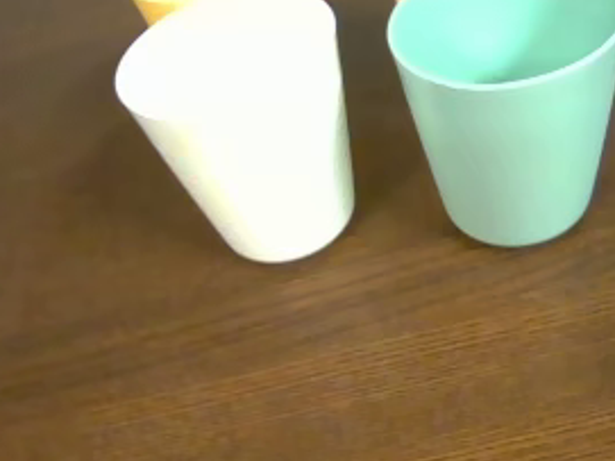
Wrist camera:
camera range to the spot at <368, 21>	415 millimeters
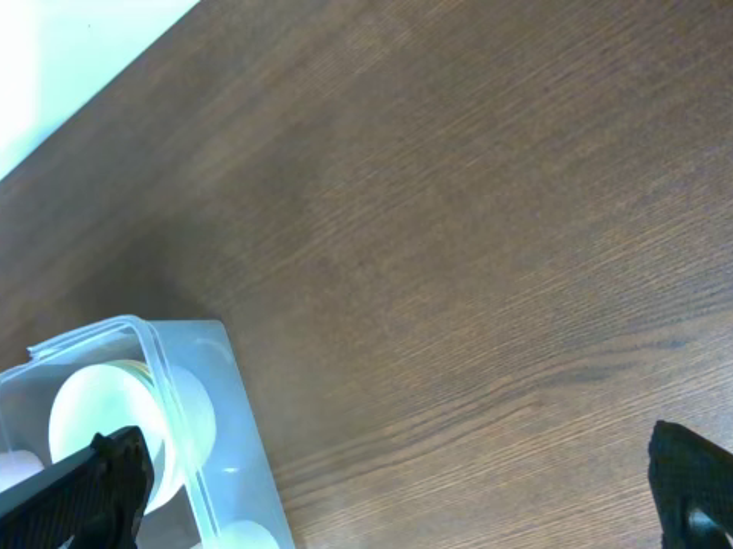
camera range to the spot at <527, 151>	332 millimeters
